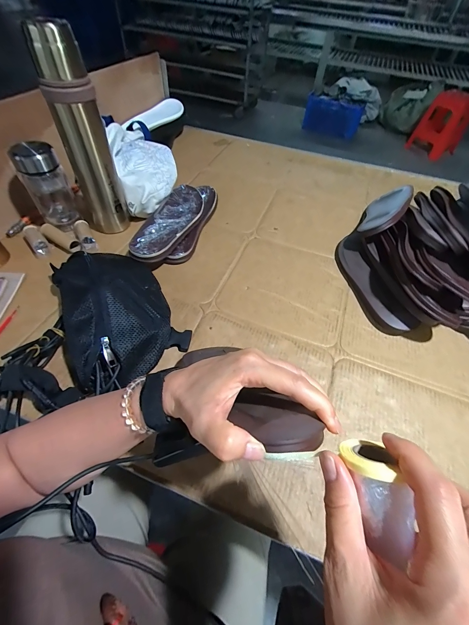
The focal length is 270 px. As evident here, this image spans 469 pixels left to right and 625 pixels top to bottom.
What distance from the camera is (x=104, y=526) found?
0.39 meters

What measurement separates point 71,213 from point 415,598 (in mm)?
754

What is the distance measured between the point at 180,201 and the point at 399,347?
0.56 m

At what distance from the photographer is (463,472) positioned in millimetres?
360

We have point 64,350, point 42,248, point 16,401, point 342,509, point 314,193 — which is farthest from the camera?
point 314,193

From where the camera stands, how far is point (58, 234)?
56.8 cm

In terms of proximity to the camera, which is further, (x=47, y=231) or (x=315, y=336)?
(x=47, y=231)

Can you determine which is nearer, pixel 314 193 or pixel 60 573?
pixel 60 573

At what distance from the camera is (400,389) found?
42.1 cm

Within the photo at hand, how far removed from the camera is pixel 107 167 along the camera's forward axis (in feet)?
1.69

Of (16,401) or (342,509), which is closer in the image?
(342,509)

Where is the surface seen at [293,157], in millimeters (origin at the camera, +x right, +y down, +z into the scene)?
(194, -509, 875)

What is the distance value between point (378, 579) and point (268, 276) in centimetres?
47.5

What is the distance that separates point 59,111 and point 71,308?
1.087 feet

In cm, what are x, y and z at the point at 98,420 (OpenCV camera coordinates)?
(-13.6, 10.7, 26.7)

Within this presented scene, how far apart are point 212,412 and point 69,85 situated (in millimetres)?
527

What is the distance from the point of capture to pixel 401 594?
127 mm

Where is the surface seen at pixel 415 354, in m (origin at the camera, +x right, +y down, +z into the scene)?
(0.314, 0.073, 0.464)

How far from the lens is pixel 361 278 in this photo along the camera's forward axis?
552mm

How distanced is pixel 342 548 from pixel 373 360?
35.4 centimetres

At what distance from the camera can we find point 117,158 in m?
0.62

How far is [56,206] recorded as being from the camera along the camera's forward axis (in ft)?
2.08

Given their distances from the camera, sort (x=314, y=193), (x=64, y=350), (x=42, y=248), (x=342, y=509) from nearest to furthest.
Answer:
1. (x=342, y=509)
2. (x=64, y=350)
3. (x=42, y=248)
4. (x=314, y=193)
